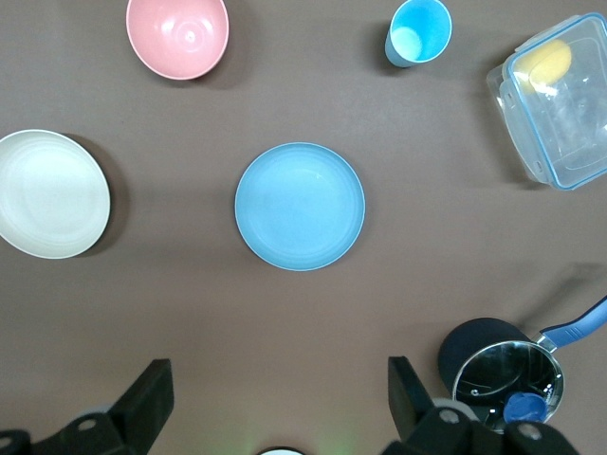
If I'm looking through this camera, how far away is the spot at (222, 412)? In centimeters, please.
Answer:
Approximately 64.4 cm.
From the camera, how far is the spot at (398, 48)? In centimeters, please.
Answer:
Approximately 53.2 cm.
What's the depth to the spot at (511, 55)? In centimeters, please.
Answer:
Approximately 48.8 cm.
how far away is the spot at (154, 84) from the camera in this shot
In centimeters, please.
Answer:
Approximately 54.1 cm.
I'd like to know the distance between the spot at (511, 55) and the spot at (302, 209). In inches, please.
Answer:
Approximately 14.1 in.
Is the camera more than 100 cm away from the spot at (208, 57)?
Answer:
No.
